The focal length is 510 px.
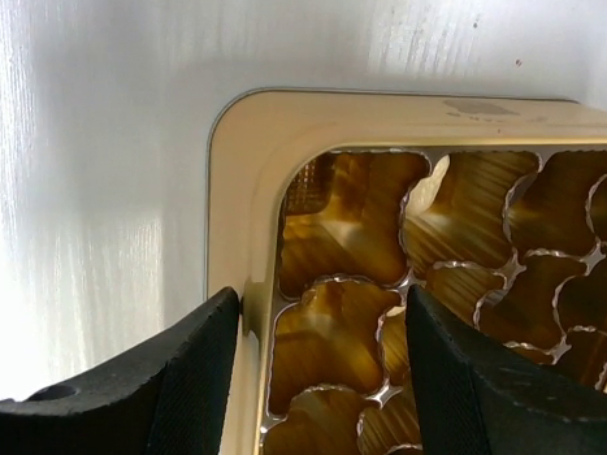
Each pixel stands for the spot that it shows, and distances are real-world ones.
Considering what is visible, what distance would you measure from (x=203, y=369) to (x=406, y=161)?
0.08 meters

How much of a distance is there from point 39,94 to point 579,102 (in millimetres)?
215

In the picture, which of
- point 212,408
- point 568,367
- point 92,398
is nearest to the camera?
point 92,398

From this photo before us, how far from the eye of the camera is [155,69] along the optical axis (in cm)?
14.6

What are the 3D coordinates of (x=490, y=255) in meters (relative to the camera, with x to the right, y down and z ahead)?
(0.065, 0.010, 0.174)

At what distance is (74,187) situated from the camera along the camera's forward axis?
151 mm

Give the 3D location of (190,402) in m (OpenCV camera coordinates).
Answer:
(-0.022, 0.034, 0.098)

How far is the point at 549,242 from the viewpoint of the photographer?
0.19m

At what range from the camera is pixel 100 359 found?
179mm

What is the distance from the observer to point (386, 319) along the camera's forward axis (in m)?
0.17

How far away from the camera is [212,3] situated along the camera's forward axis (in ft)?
0.48

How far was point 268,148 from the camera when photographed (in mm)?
124

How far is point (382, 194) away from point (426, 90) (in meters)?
0.05

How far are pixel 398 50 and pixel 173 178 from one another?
88mm

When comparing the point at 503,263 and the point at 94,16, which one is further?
the point at 503,263

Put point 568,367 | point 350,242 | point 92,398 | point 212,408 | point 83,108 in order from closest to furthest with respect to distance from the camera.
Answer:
1. point 92,398
2. point 212,408
3. point 83,108
4. point 350,242
5. point 568,367

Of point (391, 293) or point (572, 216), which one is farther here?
point (572, 216)

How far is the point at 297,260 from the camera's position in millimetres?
155

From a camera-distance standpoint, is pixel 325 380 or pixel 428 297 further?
pixel 325 380

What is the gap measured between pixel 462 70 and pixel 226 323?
5.13 inches

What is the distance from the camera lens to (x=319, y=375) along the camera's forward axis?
0.567 ft

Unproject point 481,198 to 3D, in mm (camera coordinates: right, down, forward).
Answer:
(62, -10, 175)

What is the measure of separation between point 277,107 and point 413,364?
80mm
